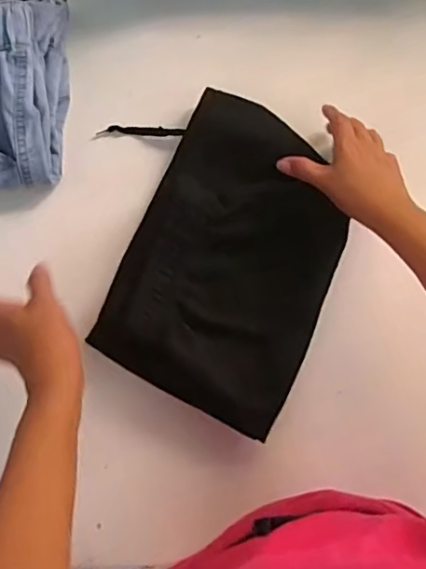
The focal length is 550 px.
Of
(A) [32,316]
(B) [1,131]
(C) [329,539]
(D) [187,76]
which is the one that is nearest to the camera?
(C) [329,539]

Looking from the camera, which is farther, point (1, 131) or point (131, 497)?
point (131, 497)

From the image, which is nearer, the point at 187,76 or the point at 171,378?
the point at 171,378

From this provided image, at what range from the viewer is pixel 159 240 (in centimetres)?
52.3

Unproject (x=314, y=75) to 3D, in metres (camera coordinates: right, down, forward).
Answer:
(0.131, -0.273, 0.684)

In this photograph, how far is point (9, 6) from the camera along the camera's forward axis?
1.589 ft

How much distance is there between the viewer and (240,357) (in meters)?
0.522

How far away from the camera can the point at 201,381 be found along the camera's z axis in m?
0.511

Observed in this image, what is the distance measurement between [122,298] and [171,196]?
107 millimetres

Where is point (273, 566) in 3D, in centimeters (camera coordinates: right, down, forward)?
(3.3, 15.2, 34.5)

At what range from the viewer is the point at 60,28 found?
536mm

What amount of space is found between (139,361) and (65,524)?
0.166 metres

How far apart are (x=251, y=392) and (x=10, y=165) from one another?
0.311 metres

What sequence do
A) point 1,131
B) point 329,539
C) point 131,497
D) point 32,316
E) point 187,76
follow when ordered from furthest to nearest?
point 187,76 → point 131,497 → point 1,131 → point 32,316 → point 329,539

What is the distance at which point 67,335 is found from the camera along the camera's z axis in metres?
0.433

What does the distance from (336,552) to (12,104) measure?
1.435ft

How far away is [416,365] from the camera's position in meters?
0.570

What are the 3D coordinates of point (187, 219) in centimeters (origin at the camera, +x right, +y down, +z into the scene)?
(-2.5, -6.5, 52.7)

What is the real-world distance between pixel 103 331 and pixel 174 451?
0.144 metres

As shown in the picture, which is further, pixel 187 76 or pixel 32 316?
pixel 187 76

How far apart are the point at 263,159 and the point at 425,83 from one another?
249mm

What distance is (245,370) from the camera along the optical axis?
52.3 cm

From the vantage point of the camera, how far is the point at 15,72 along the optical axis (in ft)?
1.607
